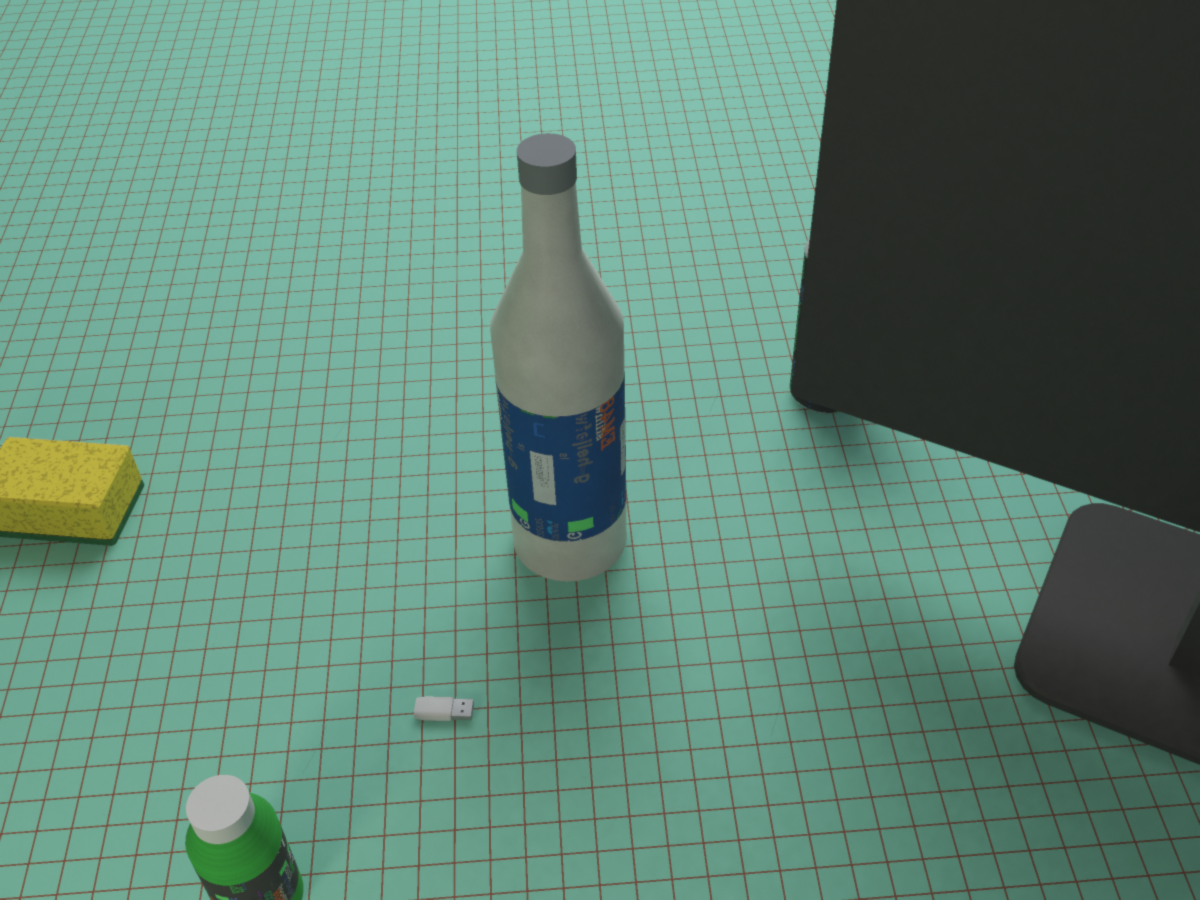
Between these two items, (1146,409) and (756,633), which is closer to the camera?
(1146,409)

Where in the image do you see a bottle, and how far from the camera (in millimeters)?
(239, 844), 635 millimeters

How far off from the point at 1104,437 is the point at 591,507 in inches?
11.75

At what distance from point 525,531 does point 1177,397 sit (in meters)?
0.387

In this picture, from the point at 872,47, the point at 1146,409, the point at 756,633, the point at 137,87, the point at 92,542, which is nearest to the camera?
the point at 872,47

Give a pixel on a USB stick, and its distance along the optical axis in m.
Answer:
[443,709], 0.774 m

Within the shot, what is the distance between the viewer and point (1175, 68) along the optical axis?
577 millimetres

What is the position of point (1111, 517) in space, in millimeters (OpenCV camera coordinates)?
(337, 45, 862)

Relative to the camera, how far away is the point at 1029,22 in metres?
0.595

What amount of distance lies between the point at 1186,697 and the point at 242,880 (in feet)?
1.763

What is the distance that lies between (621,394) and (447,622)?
0.190m

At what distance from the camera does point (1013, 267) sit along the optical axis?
0.683m

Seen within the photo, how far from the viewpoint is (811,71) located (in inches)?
50.48

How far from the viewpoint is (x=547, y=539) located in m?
0.821

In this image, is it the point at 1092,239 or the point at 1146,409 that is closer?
the point at 1092,239

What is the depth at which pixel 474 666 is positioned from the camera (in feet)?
2.635

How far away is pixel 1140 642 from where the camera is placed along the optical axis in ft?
2.599

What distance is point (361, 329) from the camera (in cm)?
102.7

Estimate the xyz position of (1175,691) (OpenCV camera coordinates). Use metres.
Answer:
(0.338, 0.142, 0.767)
